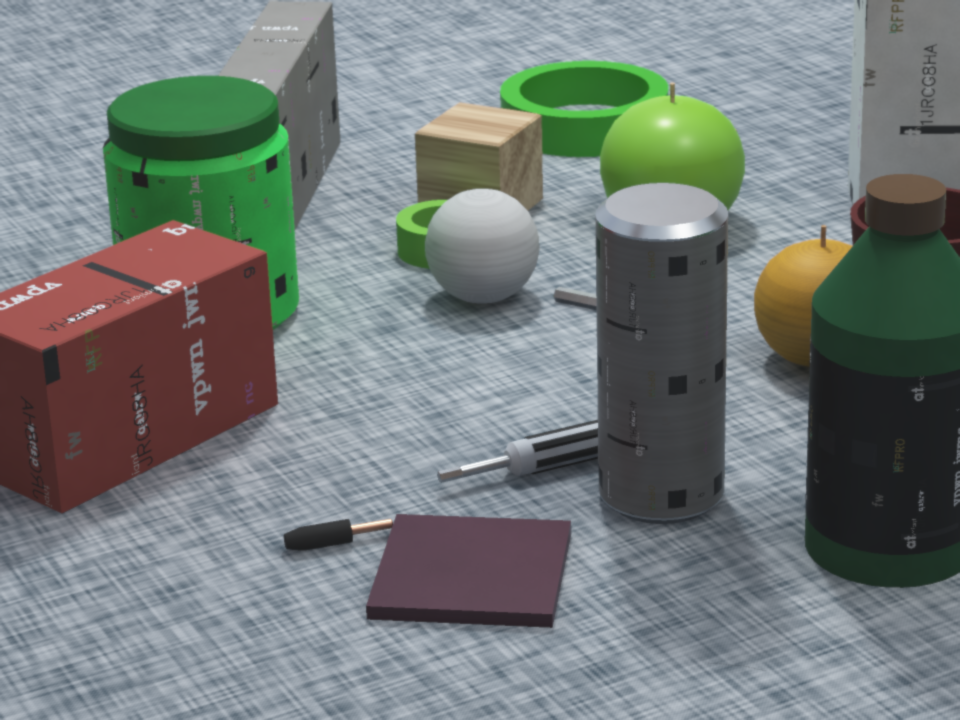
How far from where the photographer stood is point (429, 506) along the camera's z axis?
3.407ft

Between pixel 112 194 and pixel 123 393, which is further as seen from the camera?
pixel 112 194

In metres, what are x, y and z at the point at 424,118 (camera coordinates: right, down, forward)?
(-0.033, -0.144, 1.465)

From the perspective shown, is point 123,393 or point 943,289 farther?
point 123,393

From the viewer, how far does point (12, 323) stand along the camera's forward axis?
3.391ft

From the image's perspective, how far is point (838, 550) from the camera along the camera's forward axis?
0.972 metres

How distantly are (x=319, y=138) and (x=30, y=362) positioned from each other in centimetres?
38.7

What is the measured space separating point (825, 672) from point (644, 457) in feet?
0.431

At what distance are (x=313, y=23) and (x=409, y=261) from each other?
0.172 m

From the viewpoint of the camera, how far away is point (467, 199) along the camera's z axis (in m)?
1.199

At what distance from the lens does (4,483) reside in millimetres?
1063

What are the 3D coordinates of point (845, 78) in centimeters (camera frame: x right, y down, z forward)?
(22.4, -17.3, 150.5)

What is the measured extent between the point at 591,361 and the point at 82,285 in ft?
0.807

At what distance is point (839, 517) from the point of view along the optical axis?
0.965 m

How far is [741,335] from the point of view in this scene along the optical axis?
1180mm

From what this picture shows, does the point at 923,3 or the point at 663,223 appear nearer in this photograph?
the point at 663,223

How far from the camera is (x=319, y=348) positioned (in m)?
1.182

